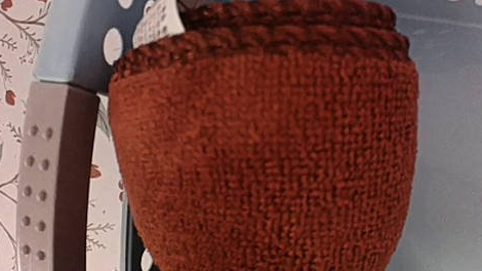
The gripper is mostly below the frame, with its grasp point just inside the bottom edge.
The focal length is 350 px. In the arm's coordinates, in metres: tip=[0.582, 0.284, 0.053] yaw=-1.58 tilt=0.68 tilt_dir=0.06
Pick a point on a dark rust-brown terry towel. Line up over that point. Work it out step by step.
Dark rust-brown terry towel: at (265, 123)
Going straight down, the gripper lands at: (278, 242)
Offset right in the picture ≈ 0.003 m
Offset up in the picture ≈ 0.036 m
Picture right, in the arm's axes = (cos(yaw), sin(yaw)) = (cos(-1.58), sin(-1.58)) = (-0.009, -1.000)
Picture up, in the arm's axes = (-sin(yaw), cos(yaw)) = (1.000, -0.009)
Move = offset right × picture right + offset up × picture up = 0.003 × (-0.009, -1.000) + 0.036 × (1.000, -0.009) = (0.036, -0.003) m
New position = tip + move = (0.582, 0.284) + (0.036, -0.003) = (0.618, 0.281) m
Length of the move = √(0.036² + (-0.003)²) = 0.036 m
Already lined up (within 0.02 m)? 0.036 ≥ 0.02, so no
